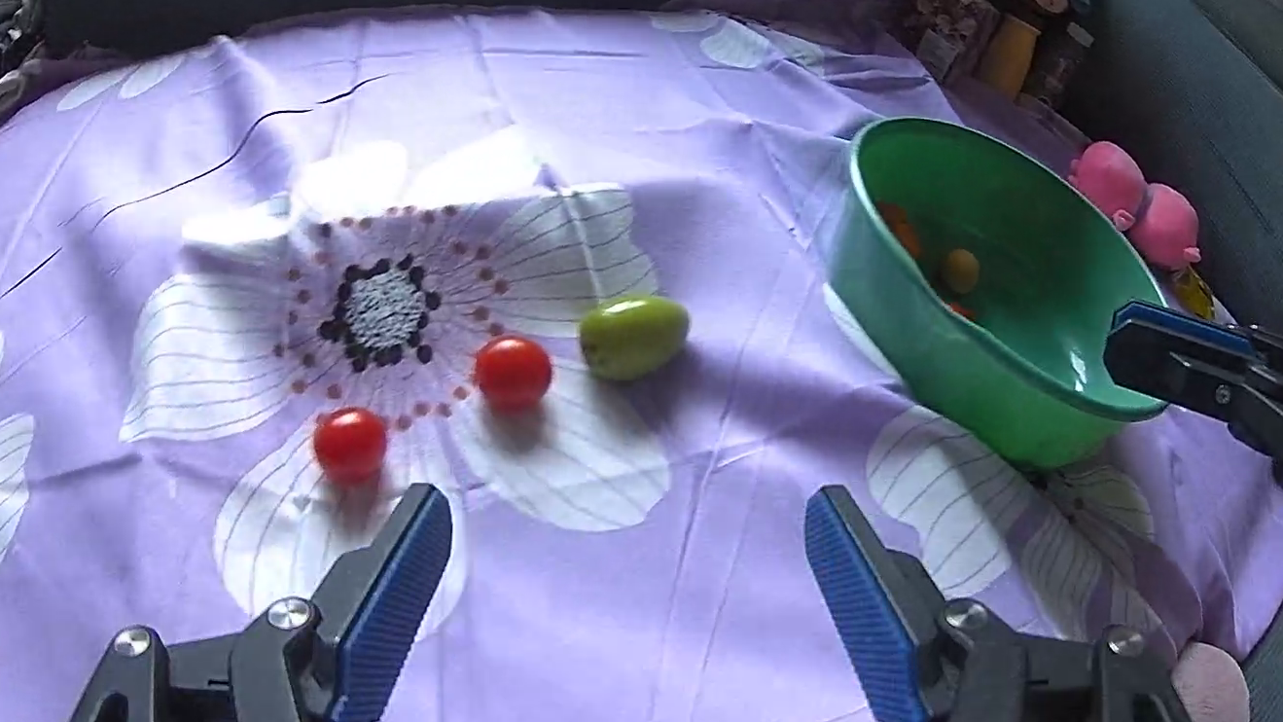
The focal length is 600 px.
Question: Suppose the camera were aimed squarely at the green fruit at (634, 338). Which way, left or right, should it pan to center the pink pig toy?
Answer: Right

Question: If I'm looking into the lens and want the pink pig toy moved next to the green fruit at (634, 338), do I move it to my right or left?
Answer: Right

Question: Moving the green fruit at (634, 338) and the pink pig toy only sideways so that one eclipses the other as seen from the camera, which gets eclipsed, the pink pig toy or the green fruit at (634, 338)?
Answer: The pink pig toy

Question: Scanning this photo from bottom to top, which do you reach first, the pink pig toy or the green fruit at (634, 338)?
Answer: The green fruit

